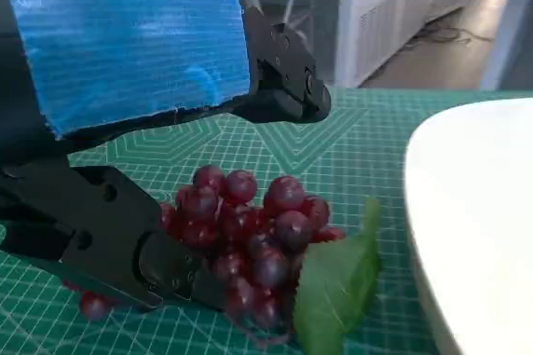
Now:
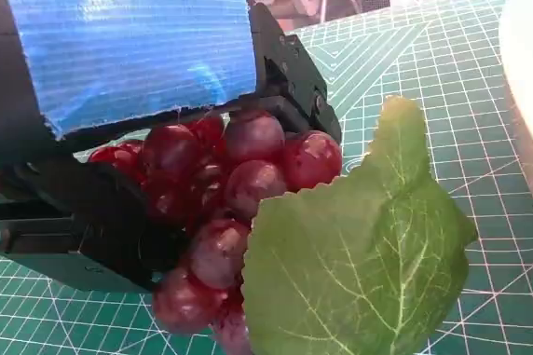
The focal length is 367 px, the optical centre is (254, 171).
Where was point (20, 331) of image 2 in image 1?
[45, 310]
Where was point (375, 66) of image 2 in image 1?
[329, 137]
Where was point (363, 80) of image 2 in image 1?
[319, 147]
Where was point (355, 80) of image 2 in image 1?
[313, 145]
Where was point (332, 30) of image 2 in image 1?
hidden
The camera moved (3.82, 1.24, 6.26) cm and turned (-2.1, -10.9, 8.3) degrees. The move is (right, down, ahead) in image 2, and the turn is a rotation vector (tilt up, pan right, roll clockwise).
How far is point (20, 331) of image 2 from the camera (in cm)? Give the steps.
Same point in image 1: (45, 310)
Lens distortion: small
Without the rotation = (45, 310) rotated by (2.1, 10.9, -8.3) degrees = (150, 306)
Parallax in x = 150 − 20 = 130 px
Pixels from centre = 150 − 254 = -104 px
Depth = (focal length × move right − pixels from centre × move ahead) ÷ parallax = (367 × 3.82 − (-104) × 6.26) ÷ 130 = (1401.94 − (-651.04)) ÷ 130 = 2052.98 ÷ 130 = 15.8 cm
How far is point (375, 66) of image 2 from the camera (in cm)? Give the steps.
Same point in image 1: (329, 137)
Lens distortion: small
Without the rotation = (329, 137) rotated by (2.1, 10.9, -8.3) degrees = (399, 105)
Parallax in y = 105 − 66 = 39 px
Pixels from centre = 105 − 171 = -66 px
Depth = (focal length × move down − pixels from centre × move ahead) ÷ parallax = (367 × 1.24 − (-66) × 6.26) ÷ 39 = (455.08 − (-413.16)) ÷ 39 = 868.24 ÷ 39 = 22.3 cm
